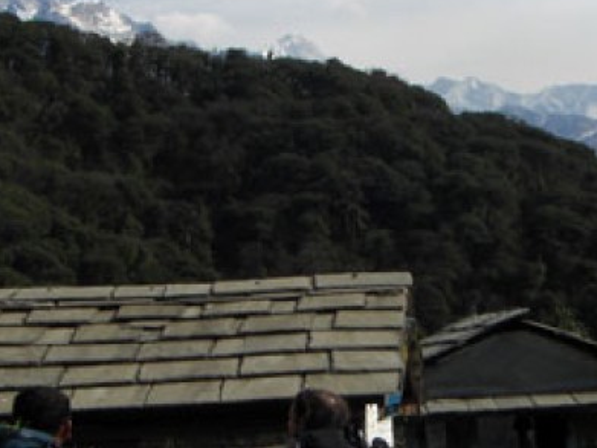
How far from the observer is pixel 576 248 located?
2259 inches

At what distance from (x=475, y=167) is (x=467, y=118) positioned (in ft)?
34.0

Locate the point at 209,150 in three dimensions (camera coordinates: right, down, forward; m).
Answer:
(-3.60, -2.98, 67.08)

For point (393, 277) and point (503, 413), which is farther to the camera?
point (503, 413)

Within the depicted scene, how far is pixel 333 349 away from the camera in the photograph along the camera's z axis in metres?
11.7

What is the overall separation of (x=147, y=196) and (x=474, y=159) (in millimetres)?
14285

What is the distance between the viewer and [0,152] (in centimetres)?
6170

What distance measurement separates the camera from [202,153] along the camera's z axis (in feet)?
219

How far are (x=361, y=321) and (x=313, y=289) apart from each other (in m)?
1.01

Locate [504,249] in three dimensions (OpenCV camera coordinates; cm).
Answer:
(723, 91, 5722)

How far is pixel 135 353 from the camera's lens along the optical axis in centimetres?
1194

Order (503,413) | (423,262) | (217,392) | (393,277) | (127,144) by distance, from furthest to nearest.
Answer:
1. (127,144)
2. (423,262)
3. (503,413)
4. (393,277)
5. (217,392)

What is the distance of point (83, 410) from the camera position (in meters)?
11.3

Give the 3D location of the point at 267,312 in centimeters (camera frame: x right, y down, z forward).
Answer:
(-23, 68, 1261)

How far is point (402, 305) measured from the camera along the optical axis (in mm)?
12593

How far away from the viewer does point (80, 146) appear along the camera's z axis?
6689cm

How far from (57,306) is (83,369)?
4.36 ft

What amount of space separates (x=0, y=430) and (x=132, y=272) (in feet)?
148

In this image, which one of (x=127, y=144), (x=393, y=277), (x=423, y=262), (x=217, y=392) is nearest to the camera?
(x=217, y=392)

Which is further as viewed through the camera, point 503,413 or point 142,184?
point 142,184

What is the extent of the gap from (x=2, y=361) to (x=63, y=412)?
6.51 m

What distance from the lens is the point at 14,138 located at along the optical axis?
2501 inches

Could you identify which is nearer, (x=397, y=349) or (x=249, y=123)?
(x=397, y=349)
